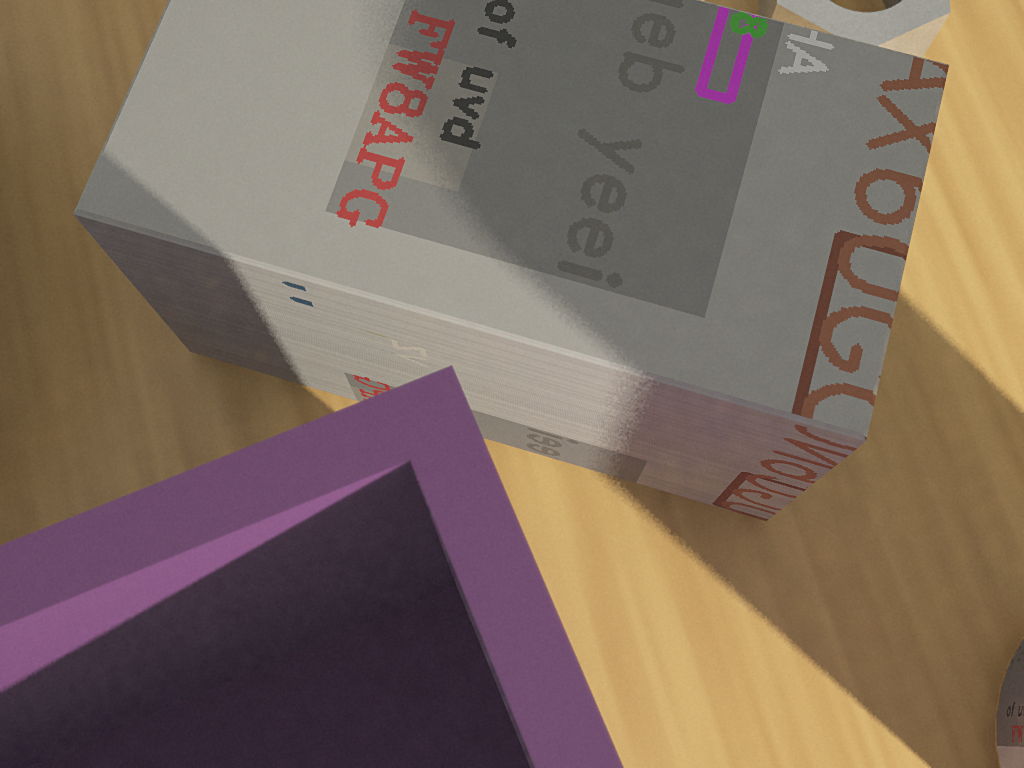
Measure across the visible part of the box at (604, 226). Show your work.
Real size ≈ 12.9 cm
Opposite edges: (123, 102), (896, 302)
Size in the image = √((896 − 123)² + (302 − 102)²) = 798 px
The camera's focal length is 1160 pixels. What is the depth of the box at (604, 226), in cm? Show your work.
Depth = focal length × real size / size in the image = 1160 × 12.9 / 798 = 18.8 cm
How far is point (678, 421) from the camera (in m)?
0.20
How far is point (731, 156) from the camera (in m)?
0.19
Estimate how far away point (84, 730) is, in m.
0.21
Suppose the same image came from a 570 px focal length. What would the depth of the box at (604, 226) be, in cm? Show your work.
Depth = focal length × real size / size in the image = 570 × 12.9 / 798 = 9.2 cm
